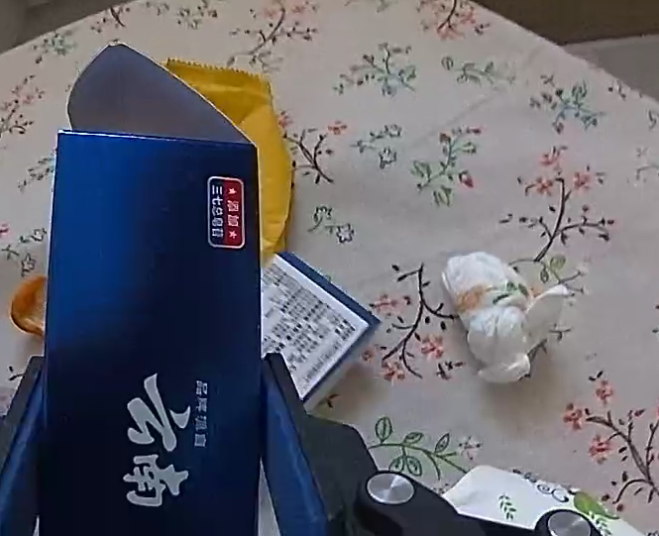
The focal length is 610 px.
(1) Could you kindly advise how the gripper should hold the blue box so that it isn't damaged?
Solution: Grip its sides gently, without crushing it
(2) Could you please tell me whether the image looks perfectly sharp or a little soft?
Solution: A little soft
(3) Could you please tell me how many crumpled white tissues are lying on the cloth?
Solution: One
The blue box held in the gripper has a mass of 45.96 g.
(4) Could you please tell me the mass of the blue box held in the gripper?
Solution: The blue box has a mass of 45.96 g.
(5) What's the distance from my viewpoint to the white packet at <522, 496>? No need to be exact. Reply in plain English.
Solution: The camera depth at the white packet at <522, 496> is 20 centimetres.
